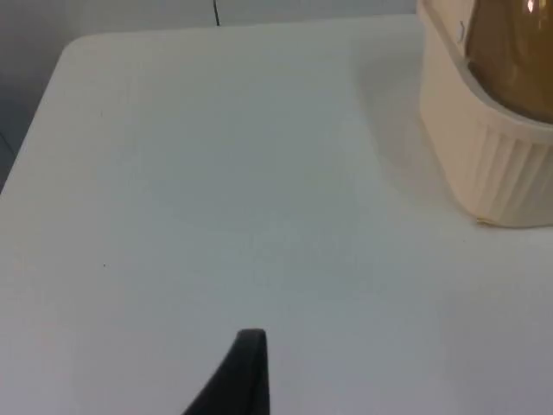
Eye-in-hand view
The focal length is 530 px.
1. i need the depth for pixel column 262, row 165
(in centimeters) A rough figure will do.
55
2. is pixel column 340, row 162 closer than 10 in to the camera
no
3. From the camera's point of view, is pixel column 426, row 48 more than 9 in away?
yes
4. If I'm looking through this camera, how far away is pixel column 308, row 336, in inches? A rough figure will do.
16
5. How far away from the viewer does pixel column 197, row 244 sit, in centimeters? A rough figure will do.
48
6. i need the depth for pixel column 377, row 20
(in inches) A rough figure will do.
29
